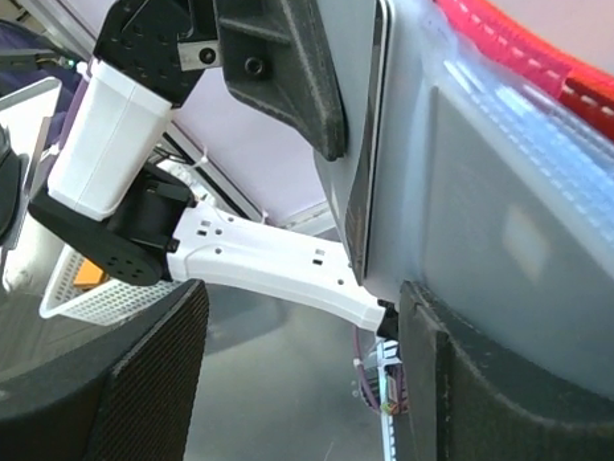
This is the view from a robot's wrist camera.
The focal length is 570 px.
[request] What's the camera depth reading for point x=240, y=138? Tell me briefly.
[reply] Estimated at 0.772 m.
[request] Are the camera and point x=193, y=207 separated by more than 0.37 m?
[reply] Yes
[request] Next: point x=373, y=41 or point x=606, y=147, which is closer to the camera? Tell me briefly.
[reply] Point x=606, y=147 is closer to the camera.
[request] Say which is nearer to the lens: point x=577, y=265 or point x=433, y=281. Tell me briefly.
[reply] Point x=577, y=265, it seems.
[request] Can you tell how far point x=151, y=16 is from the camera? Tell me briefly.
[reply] Approximately 0.284 m.
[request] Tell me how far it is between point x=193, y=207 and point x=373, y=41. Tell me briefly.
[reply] I get 0.427 m.
